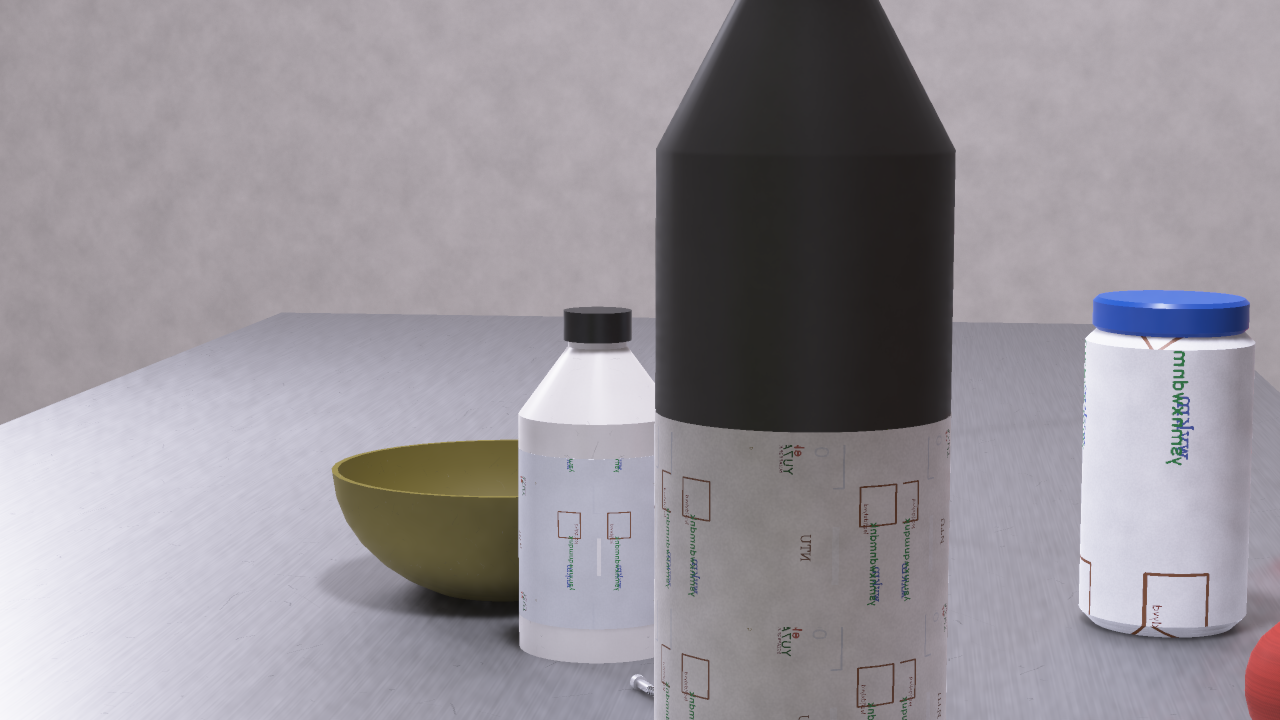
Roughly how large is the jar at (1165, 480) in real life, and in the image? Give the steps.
Real span: about 15.6 cm
Edge pixels: (1161, 636), (1171, 290)
Span in pixels = sqrt((1171 - 1161)^2 + (636 - 290)^2) = 346 px
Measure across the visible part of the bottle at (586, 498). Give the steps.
Real span: about 15.3 cm
Edge pixels: (586, 307), (586, 662)
Span in pixels = 662 - 307 = 355 px
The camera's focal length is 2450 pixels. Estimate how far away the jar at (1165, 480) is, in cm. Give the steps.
Depth = focal length * real span / span in pixels = 2450 * 15.6 / 346 = 110.5 cm
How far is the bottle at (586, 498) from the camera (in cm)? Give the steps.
Depth = focal length * real span / span in pixels = 2450 * 15.3 / 355 = 105.6 cm
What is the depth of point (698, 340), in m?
0.696
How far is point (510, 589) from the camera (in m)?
1.155
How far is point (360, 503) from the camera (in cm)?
115.4
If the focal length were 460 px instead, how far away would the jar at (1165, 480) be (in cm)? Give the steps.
Depth = focal length * real span / span in pixels = 460 * 15.6 / 346 = 20.7 cm
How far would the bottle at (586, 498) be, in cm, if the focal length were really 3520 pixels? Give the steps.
Depth = focal length * real span / span in pixels = 3520 * 15.3 / 355 = 151.7 cm
